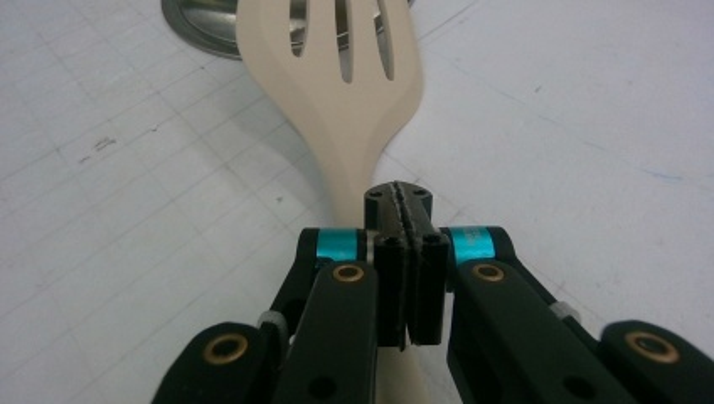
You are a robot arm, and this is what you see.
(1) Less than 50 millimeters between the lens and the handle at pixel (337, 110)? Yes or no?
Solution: no
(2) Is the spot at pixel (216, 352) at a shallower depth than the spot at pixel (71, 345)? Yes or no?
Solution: yes
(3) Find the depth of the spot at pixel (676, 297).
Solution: about 111 millimeters
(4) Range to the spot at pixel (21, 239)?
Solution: about 131 millimeters
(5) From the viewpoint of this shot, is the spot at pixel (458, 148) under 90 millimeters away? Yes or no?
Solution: no
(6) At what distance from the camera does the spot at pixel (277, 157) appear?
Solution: about 146 millimeters
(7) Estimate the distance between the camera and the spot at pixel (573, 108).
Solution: about 152 millimeters
